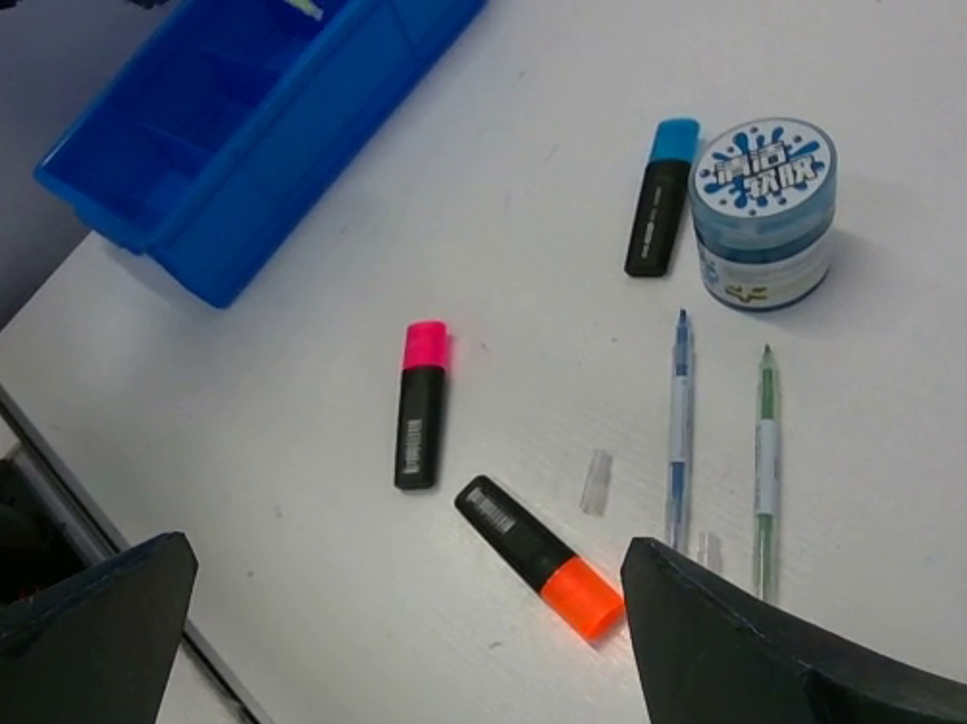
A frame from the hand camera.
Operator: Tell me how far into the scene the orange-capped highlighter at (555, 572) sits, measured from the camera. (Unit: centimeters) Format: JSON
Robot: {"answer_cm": 35.9}
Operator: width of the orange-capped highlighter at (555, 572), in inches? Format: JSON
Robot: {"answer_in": 1.0}
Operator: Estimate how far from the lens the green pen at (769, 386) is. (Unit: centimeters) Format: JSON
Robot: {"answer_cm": 37.0}
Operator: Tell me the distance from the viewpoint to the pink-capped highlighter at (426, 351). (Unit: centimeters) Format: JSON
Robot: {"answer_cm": 44.9}
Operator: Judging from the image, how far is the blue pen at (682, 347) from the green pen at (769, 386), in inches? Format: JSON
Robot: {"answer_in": 1.9}
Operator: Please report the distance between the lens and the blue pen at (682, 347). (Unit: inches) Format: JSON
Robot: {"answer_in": 15.5}
